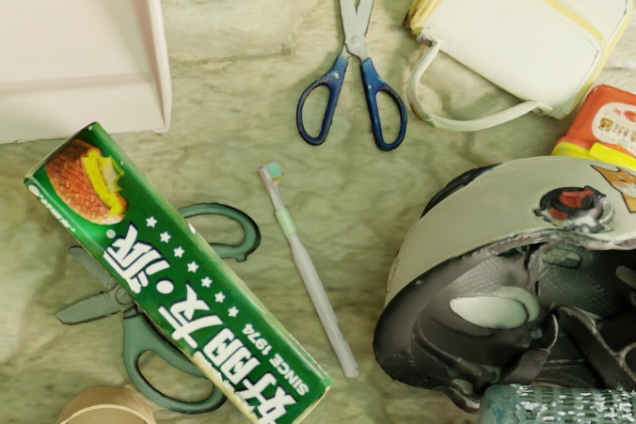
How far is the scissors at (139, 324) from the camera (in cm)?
67.7
